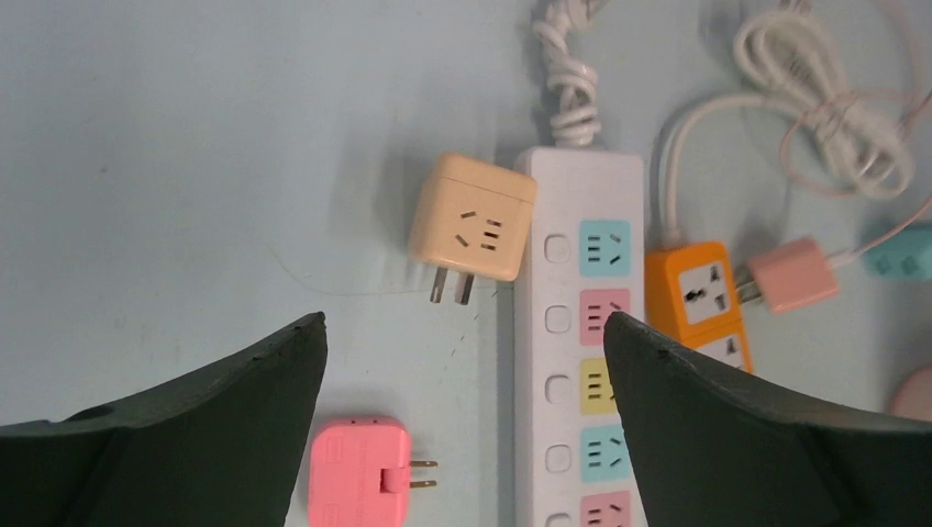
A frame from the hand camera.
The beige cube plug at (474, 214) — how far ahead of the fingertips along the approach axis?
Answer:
Close to 9.4 centimetres.
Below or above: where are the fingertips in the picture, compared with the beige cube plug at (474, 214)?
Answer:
In the picture, the fingertips are below the beige cube plug at (474, 214).
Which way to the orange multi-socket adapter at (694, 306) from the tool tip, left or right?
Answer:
I'm going with right.
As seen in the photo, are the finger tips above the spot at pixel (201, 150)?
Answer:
No.
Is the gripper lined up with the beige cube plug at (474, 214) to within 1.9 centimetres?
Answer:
No.
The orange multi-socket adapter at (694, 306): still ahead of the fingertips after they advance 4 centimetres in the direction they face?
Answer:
Yes.
